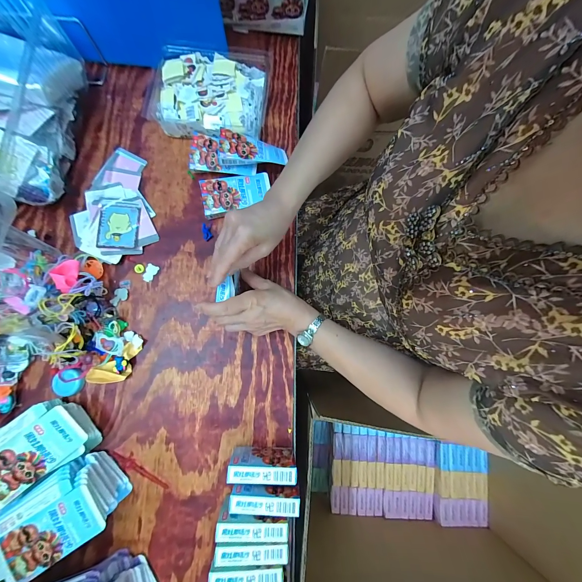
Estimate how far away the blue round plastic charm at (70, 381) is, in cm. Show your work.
Endpoints: (51, 383), (85, 383)
Real size ≈ 5.3 cm
Size in pixels = 85 - 51 = 34 px
Focal length ≈ 260 px
Distance from the camera = focal length × real size / size in pixels = 260 × 5.3 / 34 = 40.5 cm
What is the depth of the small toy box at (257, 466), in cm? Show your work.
Endpoints: (227, 467), (296, 468)
Real size ≈ 10.0 cm
Size in pixels = √((296 - 227)² + (468 - 467)²) = 69 px
Distance from the camera = focal length × real size / size in pixels = 260 × 10.0 / 69 = 37.7 cm
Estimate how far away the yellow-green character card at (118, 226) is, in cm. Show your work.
Endpoints: (118, 202), (118, 249)
Real size ≈ 8.2 cm
Size in pixels = 249 - 202 = 47 px
Distance from the camera = focal length × real size / size in pixels = 260 × 8.2 / 47 = 45.4 cm
